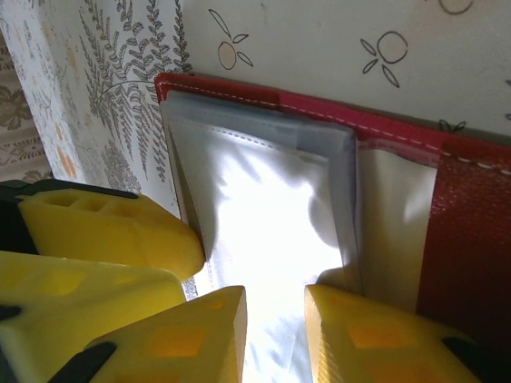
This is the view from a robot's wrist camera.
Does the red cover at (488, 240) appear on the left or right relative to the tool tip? right
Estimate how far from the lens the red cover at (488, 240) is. roughly 5.9 centimetres
